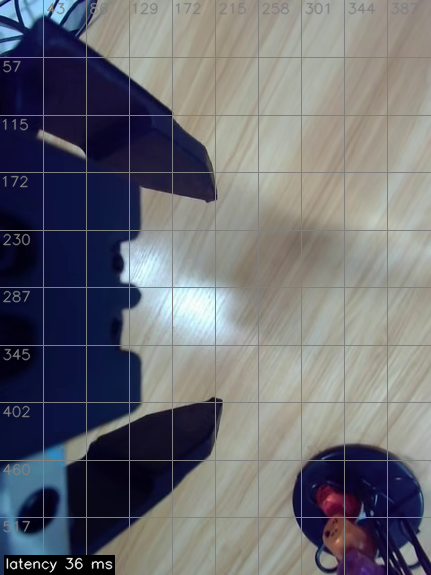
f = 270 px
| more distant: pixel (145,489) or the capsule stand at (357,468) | the capsule stand at (357,468) |
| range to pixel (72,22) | 26.2 cm |
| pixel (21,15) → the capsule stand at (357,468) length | 56.3 cm |
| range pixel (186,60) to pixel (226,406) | 32.5 cm |
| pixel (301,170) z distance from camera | 22.9 cm |
